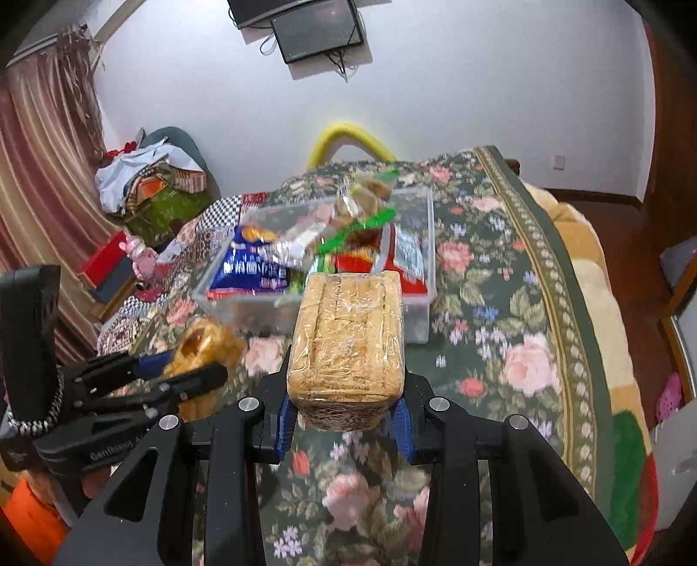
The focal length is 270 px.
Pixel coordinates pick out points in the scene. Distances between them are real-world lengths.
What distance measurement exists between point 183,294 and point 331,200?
0.979 feet

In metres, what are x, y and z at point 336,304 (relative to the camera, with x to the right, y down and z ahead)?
(-0.002, 0.006, 0.102)

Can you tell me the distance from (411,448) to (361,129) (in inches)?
57.39

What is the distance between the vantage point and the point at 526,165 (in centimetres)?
115.9

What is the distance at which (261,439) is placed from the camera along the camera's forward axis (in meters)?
0.066

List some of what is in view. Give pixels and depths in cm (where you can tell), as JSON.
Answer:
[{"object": "bin", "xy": [244, 309], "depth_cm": 26.6}, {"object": "green floral cloth", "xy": [501, 305], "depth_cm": 22.9}, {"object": "plastic-wrapped tan cake block", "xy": [349, 335], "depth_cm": 9.3}, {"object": "curtain", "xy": [39, 174]}]

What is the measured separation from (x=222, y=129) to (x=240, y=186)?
1.340ft

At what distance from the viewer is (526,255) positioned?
0.258 m

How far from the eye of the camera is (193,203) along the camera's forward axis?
1433 millimetres

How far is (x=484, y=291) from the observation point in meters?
0.249

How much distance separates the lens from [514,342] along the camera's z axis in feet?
0.651

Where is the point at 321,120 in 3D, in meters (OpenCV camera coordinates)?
(-0.103, -0.887, 1.222)

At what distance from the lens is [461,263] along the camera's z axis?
28.9cm

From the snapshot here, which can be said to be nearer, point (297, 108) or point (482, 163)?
point (482, 163)

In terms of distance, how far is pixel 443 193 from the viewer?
442mm

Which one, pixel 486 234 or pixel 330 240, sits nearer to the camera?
pixel 330 240

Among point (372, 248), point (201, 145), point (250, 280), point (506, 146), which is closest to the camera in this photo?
point (372, 248)

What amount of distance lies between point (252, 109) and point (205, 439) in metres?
1.602
